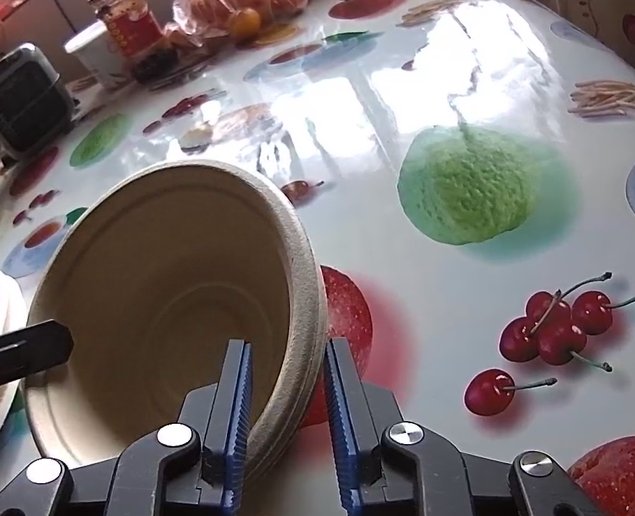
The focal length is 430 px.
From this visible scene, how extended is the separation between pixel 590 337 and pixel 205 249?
0.159 m

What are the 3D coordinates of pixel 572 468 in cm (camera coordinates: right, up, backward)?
(8.7, -7.1, -11.4)

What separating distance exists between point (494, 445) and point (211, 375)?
11.4 cm

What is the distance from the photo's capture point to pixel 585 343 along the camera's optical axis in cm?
13.8

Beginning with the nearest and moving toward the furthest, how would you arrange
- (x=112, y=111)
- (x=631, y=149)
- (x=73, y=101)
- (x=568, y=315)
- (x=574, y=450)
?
(x=574, y=450) < (x=568, y=315) < (x=631, y=149) < (x=112, y=111) < (x=73, y=101)

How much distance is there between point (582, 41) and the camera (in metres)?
0.242

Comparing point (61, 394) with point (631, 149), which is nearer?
point (61, 394)

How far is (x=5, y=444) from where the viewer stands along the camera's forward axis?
19.3 centimetres

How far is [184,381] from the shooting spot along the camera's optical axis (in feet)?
0.561

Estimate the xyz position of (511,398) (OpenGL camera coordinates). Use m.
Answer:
(0.070, -0.051, -0.139)

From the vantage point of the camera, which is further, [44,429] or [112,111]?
[112,111]

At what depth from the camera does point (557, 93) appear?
8.63 inches

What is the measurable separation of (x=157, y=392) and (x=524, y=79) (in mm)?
274

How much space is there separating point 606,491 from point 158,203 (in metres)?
0.202

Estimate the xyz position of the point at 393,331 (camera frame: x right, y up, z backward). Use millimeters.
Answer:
(31, -30, -173)

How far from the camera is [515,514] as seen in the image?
0.065 m

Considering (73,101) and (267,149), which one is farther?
(73,101)

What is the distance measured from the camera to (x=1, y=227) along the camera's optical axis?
1.235 ft

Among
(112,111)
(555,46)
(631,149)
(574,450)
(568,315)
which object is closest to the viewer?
(574,450)

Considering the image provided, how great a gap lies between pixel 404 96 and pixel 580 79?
0.122 meters

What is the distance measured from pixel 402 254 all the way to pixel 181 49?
443 mm

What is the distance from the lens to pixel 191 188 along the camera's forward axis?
161mm

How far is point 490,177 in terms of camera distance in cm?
20.4
